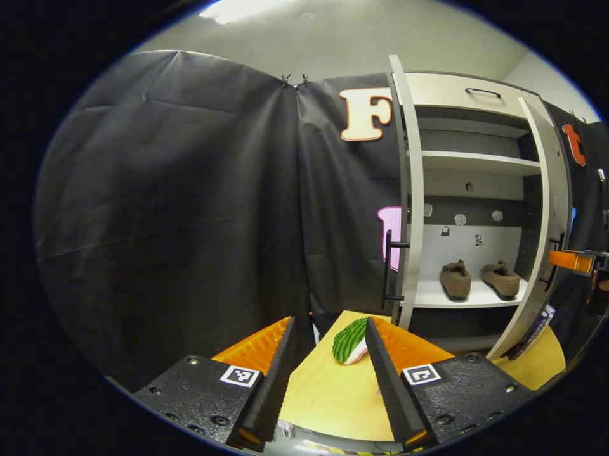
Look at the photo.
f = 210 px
[request] Is distance camera to the spot at pixel <328, 119> smaller than 170 cm?
[reply] yes
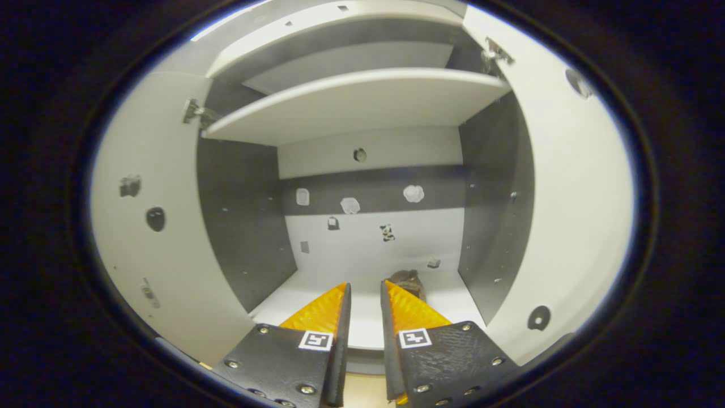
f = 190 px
[request] Is distance camera to the spot at pixel <336, 238> smaller than 30 cm?
[reply] no
